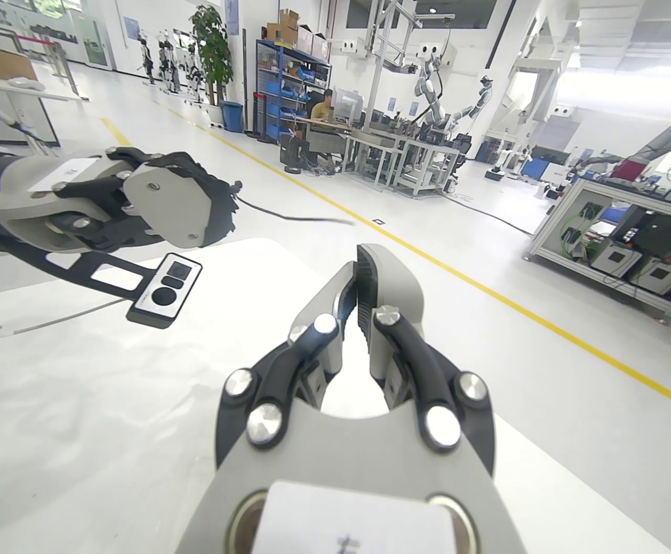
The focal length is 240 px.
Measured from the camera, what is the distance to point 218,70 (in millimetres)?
4206

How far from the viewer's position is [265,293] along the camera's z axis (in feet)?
1.518

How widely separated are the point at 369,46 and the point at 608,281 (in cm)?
417.8

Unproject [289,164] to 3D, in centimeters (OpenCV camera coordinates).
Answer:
(-103.1, -147.9, 363.8)

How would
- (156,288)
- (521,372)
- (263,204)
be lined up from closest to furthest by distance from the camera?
(156,288) < (521,372) < (263,204)

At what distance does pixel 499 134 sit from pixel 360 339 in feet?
23.386

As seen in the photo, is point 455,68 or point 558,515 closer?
point 558,515

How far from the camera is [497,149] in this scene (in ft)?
19.875

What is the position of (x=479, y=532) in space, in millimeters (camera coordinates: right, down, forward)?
(23, 51, 43)

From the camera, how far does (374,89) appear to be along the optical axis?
381.6 centimetres

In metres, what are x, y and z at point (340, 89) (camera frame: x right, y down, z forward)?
(-0.243, -2.716, 3.741)

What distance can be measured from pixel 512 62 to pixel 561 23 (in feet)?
4.072

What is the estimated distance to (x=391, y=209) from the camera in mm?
3128

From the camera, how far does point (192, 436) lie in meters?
0.252

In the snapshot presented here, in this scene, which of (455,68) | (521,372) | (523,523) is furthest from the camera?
(455,68)

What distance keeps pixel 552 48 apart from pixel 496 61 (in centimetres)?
124.7

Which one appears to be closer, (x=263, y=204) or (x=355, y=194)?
(x=263, y=204)

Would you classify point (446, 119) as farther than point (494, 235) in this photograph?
Yes

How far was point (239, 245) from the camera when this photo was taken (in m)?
0.580

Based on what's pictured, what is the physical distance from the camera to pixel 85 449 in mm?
223

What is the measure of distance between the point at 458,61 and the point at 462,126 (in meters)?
2.020

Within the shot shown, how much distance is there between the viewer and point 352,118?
3975 mm

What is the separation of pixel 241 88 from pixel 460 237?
15.420ft
